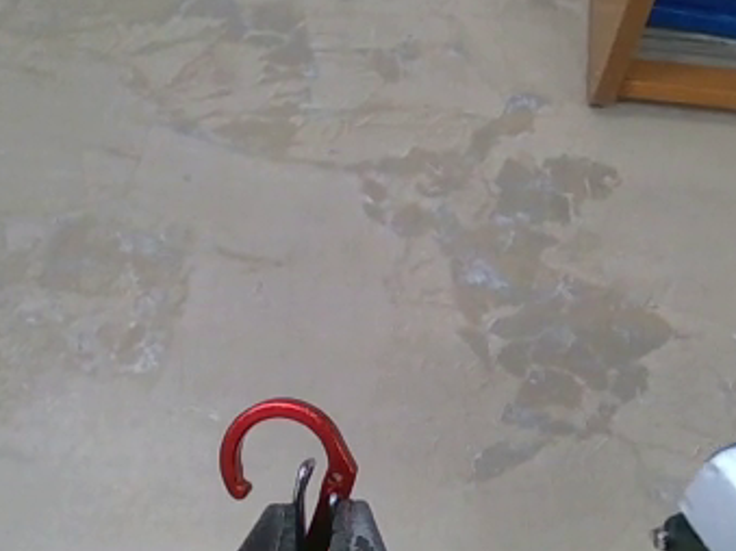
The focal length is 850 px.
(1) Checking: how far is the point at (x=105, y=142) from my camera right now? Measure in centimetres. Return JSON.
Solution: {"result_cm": 43.8}
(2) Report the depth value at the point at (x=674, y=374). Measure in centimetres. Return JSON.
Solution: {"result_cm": 37.9}
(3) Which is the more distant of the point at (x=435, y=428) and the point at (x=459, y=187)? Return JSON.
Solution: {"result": "point at (x=459, y=187)"}
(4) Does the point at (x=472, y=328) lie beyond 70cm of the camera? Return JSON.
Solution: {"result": false}
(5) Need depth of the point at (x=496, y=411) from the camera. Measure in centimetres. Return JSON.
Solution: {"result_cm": 37.2}
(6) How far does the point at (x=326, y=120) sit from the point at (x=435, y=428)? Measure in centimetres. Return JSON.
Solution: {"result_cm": 17.2}
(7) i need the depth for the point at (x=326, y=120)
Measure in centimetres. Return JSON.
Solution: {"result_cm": 44.4}
